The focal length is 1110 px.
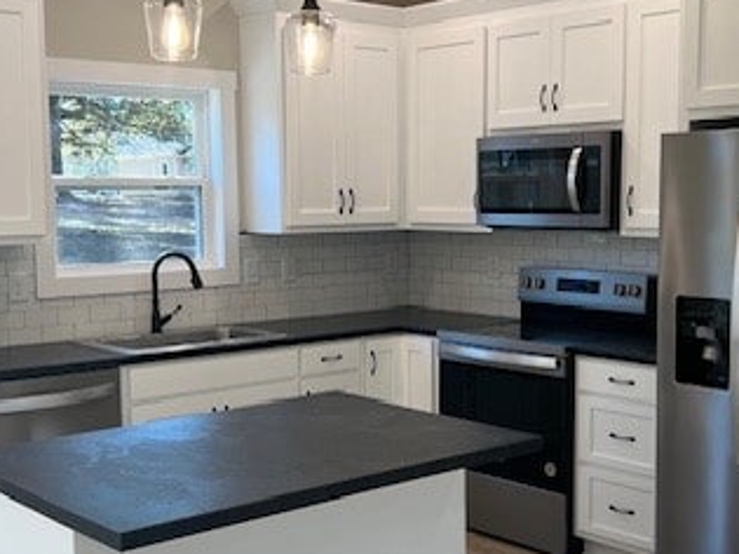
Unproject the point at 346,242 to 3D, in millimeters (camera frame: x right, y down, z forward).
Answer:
(-119, -173, 5704)

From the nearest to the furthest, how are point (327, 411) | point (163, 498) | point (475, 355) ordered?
point (163, 498)
point (327, 411)
point (475, 355)

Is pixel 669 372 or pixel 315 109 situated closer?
pixel 669 372

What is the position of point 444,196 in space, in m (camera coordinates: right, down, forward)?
(0.35, -0.38, 5.23)

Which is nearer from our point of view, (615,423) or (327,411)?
(327,411)

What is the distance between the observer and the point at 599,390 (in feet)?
14.2

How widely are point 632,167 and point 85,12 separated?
2.36m

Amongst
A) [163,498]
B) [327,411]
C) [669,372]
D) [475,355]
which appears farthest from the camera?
[475,355]

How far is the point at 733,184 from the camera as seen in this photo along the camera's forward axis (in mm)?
3575

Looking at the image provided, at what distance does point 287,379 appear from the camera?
480cm

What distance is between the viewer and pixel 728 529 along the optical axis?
12.1ft

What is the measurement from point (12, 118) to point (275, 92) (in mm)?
1258

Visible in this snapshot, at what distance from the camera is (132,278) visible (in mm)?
4942

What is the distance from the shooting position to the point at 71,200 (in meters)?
4.82

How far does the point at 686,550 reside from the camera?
383 centimetres

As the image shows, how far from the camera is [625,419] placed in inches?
168

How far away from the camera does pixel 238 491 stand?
2.32 meters

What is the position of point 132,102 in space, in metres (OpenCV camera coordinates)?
(-1.05, -0.78, 4.99)

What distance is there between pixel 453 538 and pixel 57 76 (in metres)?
2.73

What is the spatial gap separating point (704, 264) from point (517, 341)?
108 centimetres

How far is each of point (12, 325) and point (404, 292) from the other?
2.16 meters

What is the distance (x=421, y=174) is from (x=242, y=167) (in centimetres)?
85

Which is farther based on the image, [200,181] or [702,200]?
[200,181]
